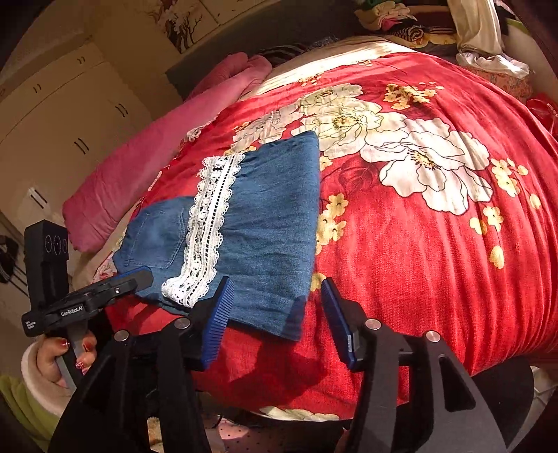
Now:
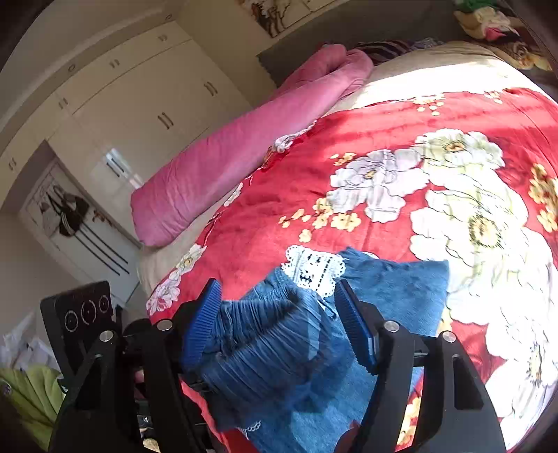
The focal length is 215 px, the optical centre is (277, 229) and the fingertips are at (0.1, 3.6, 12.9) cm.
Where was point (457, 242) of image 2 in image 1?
[324, 132]
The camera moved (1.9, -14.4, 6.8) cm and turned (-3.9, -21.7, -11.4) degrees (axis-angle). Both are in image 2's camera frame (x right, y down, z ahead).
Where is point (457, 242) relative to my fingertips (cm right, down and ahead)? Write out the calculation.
In image 1: (324, 132)
Lens distortion: too large to triangulate
Estimated depth ≈ 15.2 cm
Right of the camera ≈ 17.3 cm
Down from the camera ≈ 1.3 cm
Offset = (right, down, depth) − fingertips = (17.3, 1.3, 15.2) − (0.1, 3.6, 12.9) = (17.2, -2.3, 2.3) cm
Between the fingers? no
